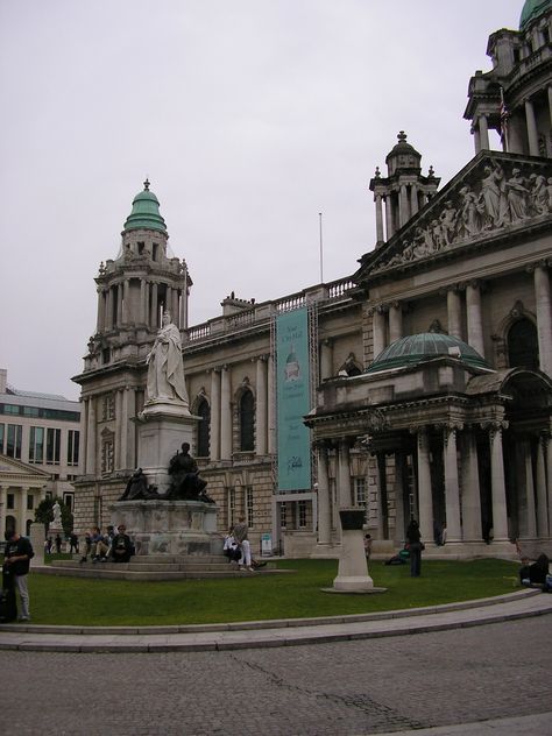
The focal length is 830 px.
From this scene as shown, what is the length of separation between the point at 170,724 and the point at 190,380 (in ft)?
206

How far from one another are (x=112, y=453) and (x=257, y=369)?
71.7 ft

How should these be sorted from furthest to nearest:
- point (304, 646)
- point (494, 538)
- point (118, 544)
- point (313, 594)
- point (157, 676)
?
point (494, 538) > point (118, 544) > point (313, 594) > point (304, 646) > point (157, 676)

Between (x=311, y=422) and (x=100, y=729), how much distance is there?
32887 mm

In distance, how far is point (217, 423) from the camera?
66375 millimetres

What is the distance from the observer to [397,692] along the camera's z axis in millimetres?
9523

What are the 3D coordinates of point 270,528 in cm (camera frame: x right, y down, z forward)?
(-38, 1149, 5984)

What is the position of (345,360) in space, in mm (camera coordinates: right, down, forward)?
(4762, -520, 57312)

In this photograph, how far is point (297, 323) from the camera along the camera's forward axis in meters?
58.4

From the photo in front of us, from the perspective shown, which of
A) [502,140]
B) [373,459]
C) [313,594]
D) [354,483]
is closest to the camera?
[313,594]

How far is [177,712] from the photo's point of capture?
8742 mm

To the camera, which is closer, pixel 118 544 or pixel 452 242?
pixel 118 544

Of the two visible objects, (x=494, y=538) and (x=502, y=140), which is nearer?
(x=494, y=538)

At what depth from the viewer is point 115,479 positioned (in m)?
74.2

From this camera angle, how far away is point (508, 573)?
2608 centimetres

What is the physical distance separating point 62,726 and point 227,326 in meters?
60.1

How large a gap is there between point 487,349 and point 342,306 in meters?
13.9

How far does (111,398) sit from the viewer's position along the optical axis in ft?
260

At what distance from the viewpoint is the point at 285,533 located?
55.2m

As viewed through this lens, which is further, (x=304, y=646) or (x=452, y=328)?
(x=452, y=328)

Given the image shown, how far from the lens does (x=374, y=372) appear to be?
3922 cm

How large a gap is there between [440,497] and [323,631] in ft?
85.3

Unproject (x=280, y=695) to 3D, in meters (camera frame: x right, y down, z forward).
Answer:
(0.05, 3.73, 9.48)
